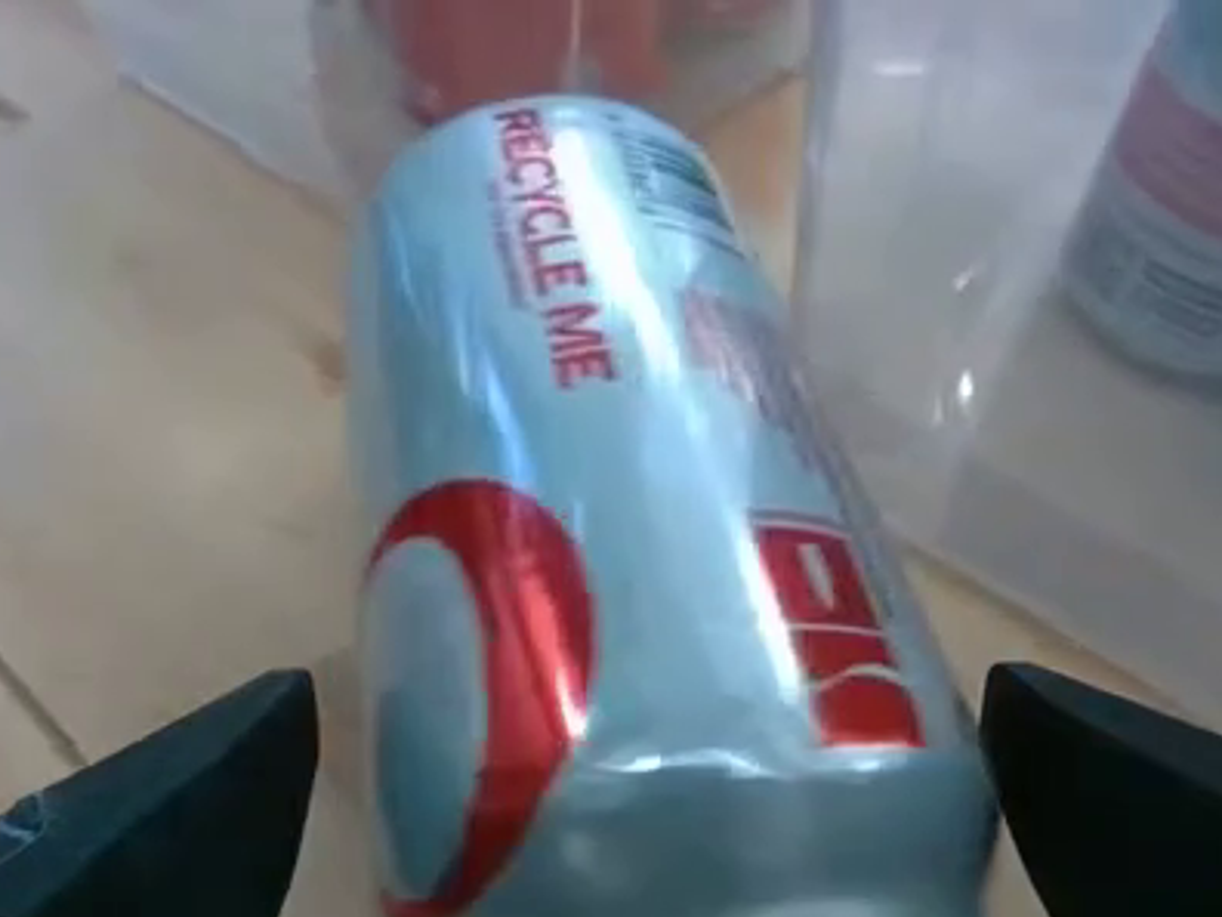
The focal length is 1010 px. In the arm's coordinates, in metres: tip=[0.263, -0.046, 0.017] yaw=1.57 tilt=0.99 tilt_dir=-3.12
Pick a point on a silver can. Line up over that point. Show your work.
Silver can: at (634, 557)
Where the gripper would land: (680, 723)
Error right in the picture ≈ -0.005 m
Error up in the picture ≈ 0.004 m
Picture right, in the arm's axes = (cos(yaw), sin(yaw)) = (cos(1.57), sin(1.57)) = (0.001, 1.000)
Picture up, in the arm's axes = (-sin(yaw), cos(yaw)) = (-1.000, 0.001)
Move = error right * picture right + error up * picture up = -0.005 * (0.001, 1.000) + 0.004 * (-1.000, 0.001) = (-0.004, -0.005) m
Goal = tip + move = (0.263, -0.046) + (-0.004, -0.005) = (0.259, -0.051) m
Distance to move = sqrt((-0.004)^2 + (-0.005)^2) = 0.006 m
Lined up to begin with (within 0.02 m)? 0.006 < 0.02, so yes
